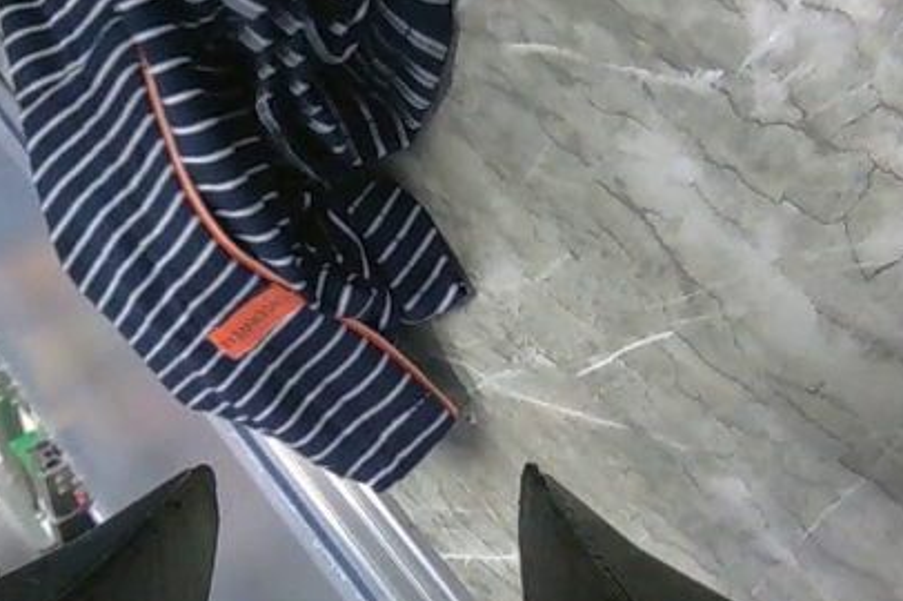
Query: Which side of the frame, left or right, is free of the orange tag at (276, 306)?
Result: Right
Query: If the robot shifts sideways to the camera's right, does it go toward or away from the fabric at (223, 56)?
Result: Away from
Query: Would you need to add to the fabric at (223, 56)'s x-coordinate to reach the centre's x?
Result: Yes
